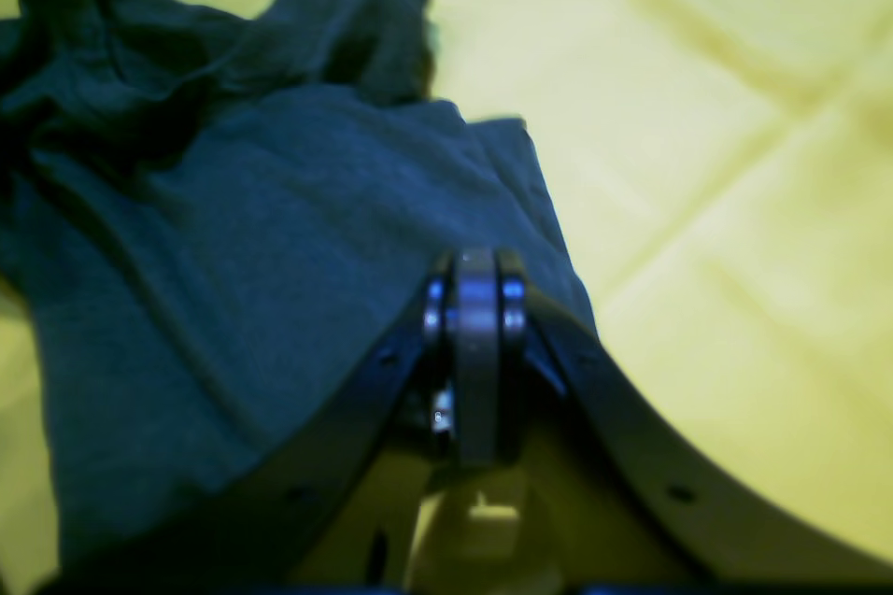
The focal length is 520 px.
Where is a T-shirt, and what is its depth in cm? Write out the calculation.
Pixel: (225, 179)
Endpoints: (11, 282), (465, 120)
Apparent size = √((465 - 11)² + (282 - 120)²) = 482 px
Physical size ≈ 21.2 cm
Distance = focal length · physical size / apparent size = 520 · 21.2 / 482 = 22.9 cm
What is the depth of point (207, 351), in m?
0.206
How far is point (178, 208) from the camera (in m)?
0.227
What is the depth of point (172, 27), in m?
0.238
